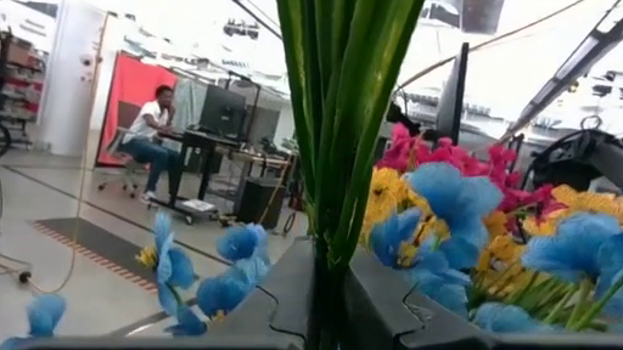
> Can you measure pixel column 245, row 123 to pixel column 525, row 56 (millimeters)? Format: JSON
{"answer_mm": 3002}
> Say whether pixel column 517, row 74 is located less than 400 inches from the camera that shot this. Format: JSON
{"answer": true}
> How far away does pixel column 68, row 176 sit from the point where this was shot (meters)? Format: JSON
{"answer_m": 4.57}
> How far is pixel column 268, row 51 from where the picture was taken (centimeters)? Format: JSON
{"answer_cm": 473}
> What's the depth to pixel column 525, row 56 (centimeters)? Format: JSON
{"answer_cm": 412}
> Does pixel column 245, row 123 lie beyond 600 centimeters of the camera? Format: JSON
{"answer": false}
